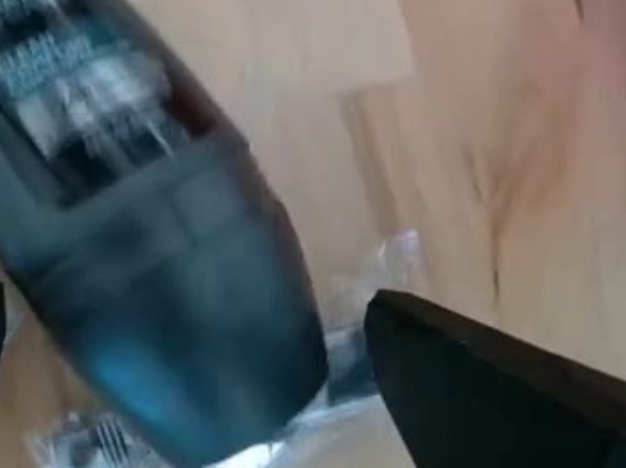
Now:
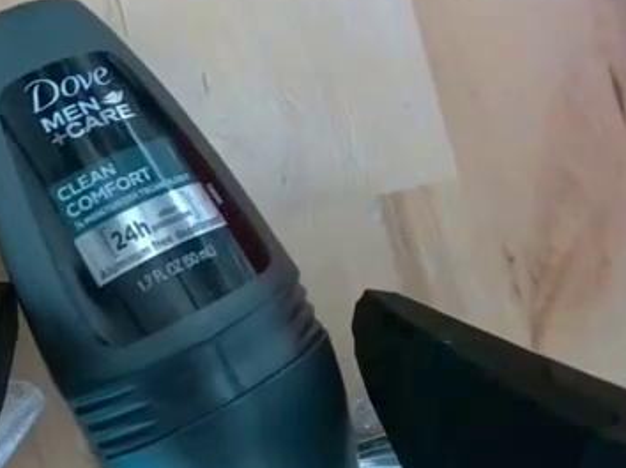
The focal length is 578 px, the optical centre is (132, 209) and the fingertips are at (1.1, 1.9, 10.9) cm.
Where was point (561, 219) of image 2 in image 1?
[520, 120]
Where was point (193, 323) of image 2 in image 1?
[136, 182]
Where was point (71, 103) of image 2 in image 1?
out of view
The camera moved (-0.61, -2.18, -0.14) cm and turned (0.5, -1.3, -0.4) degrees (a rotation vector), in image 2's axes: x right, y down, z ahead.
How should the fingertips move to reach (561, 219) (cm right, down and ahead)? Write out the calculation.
Match in image 1: (520, 120)
Lens distortion: small
Without the rotation = (520, 120) rotated by (-0.5, 1.3, 0.4) degrees = (539, 127)
Disparity in y = 127 - 219 = -92 px
Pixels from centre = 127 - 209 = -82 px
Depth = (focal length · move down - pixels from centre · move ahead) / disparity = (578 · (-2.18) - (-82) · (-0.14)) / (-92) = (-1260.04 - 11.48) / (-92) = -1271.52 / (-92) = 13.8 cm
Right of the camera ≈ 10.4 cm
Down from the camera ≈ 0.3 cm
From the fingertips = (right, down, depth) - fingertips = (10.4, 0.3, 13.8) - (1.1, 1.9, 10.9) = (9.3, -1.6, 2.9) cm
Is that point where the fingertips would close? no
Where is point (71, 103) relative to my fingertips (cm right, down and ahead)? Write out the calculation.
Match in image 1: out of view, so can't triangulate
Depth ≈ 9.3 cm
Right of the camera = (x - centre x) · depth / focal length = (71 - 132) · 9.3 / 578 = -1.0 cm
Down from the camera = (y - centre y) · depth / focal length = (103 - 209) · 9.3 / 578 = -1.7 cm
From the fingertips = (right, down, depth) - fingertips = (-1.0, -1.7, 9.3) - (1.1, 1.9, 10.9) = (-2.1, -3.6, -1.6) cm
Is that point where the fingertips would close? no
